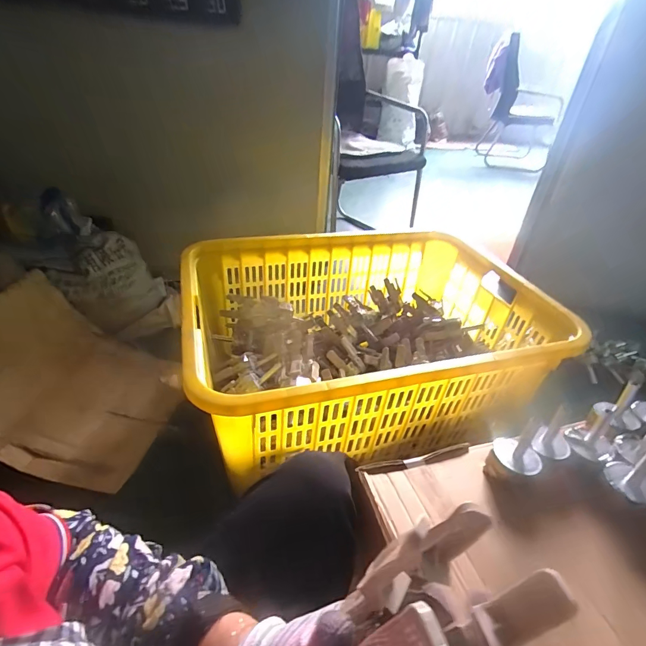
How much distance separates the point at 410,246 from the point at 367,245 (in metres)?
0.145

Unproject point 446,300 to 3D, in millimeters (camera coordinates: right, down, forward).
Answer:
(397, -74, 1223)

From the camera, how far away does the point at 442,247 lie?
1.181 m

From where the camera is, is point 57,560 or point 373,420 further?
point 373,420

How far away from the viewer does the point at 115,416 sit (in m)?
0.966

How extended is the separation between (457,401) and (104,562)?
67.6 centimetres

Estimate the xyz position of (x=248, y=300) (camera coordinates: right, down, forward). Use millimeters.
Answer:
(-195, -60, 998)

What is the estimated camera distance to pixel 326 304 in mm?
1199

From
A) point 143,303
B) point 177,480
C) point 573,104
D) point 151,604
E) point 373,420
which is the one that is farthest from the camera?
point 573,104

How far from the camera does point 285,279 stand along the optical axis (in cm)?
109.4

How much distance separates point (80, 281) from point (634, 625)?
125.8cm

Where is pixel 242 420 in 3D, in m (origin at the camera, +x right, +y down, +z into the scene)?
(-0.137, 0.168, 0.651)

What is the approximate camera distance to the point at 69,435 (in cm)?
89.6

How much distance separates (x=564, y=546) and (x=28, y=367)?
3.594ft

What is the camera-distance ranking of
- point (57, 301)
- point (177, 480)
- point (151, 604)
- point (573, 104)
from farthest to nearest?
point (573, 104) > point (57, 301) > point (177, 480) > point (151, 604)

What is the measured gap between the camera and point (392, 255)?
46.12 inches

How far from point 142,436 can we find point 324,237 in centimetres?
70.9

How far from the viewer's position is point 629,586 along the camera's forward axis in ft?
1.354

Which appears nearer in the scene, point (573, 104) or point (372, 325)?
point (372, 325)

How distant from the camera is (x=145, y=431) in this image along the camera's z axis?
3.143 ft

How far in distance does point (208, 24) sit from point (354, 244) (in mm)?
715

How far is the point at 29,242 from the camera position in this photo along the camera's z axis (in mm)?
1068

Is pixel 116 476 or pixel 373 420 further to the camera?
pixel 116 476
